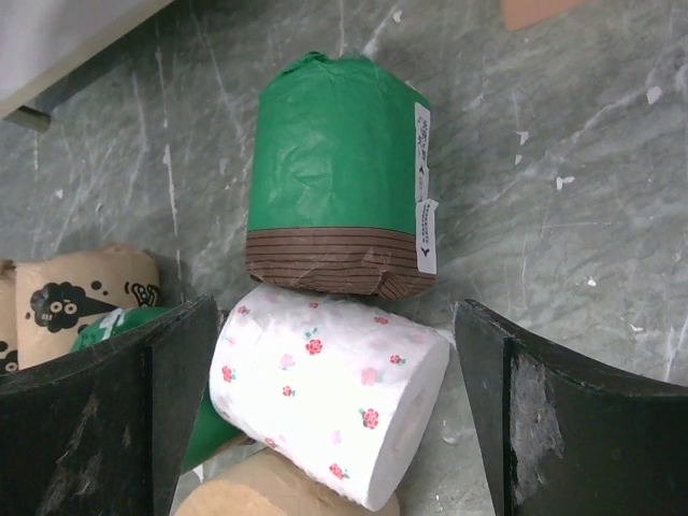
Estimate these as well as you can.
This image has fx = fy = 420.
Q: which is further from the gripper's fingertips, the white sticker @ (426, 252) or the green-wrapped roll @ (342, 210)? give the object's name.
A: white sticker
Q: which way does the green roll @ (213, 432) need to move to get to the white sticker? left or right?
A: right
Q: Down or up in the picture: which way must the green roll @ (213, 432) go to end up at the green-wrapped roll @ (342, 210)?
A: up
